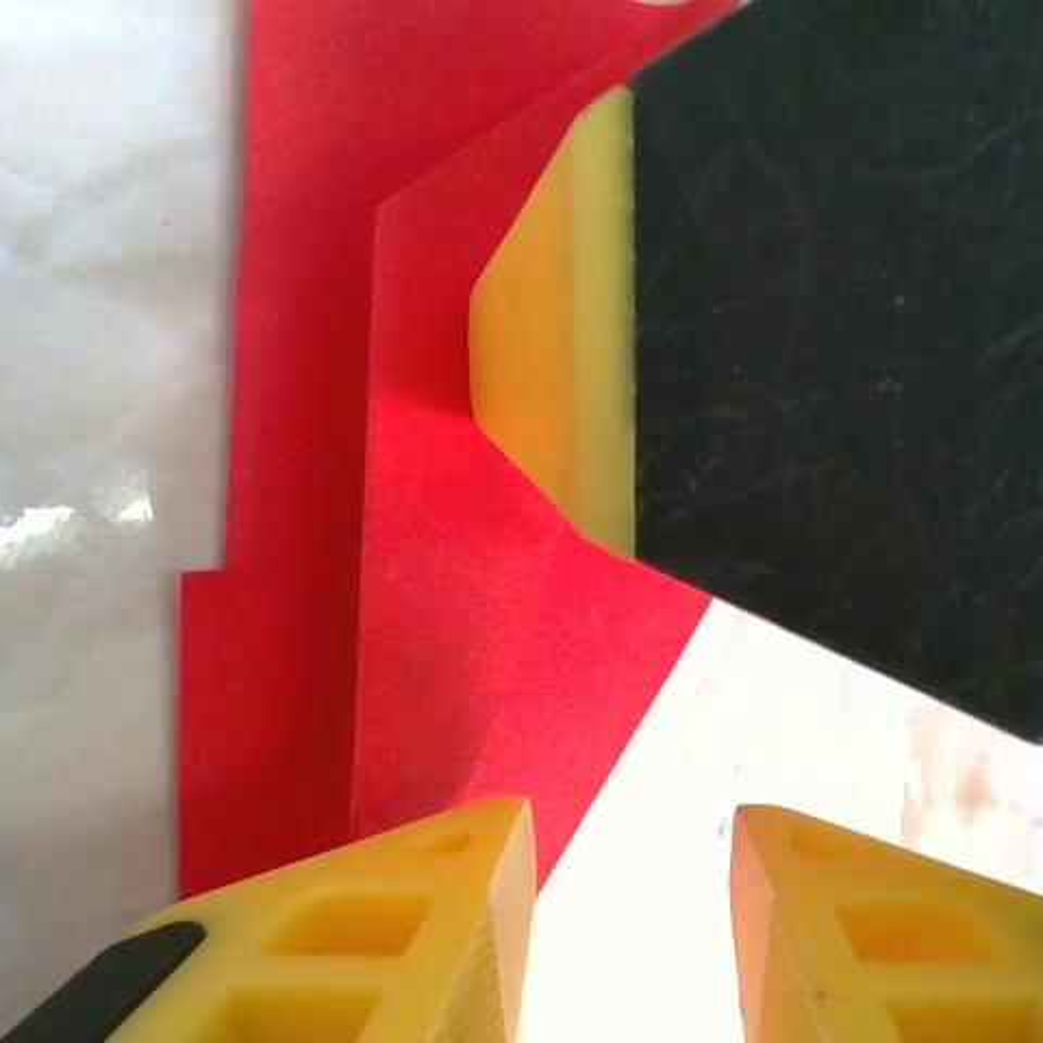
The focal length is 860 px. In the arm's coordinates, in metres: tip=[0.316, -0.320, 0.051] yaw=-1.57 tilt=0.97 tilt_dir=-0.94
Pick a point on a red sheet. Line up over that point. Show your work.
Red sheet: pixel (405, 646)
Where the gripper would land: (442, 787)
Offset right in the image ≈ -0.007 m
Offset up in the image ≈ 0.019 m
Image right, in the arm's axes = (cos(yaw), sin(yaw)) = (cos(-1.57), sin(-1.57)) = (0.001, -1.000)
Image up, in the arm's axes = (-sin(yaw), cos(yaw)) = (1.000, 0.001)
Move = offset right × image right + offset up × image up = -0.007 × (0.001, -1.000) + 0.019 × (1.000, 0.001) = (0.019, 0.007) m
Target = tip + move = (0.316, -0.320) + (0.019, 0.007) = (0.335, -0.313) m
Length of the move = √(0.019² + 0.007²) = 0.02025 m
Lined up already (within 0.02 m)? 0.02025 ≥ 0.02, so no
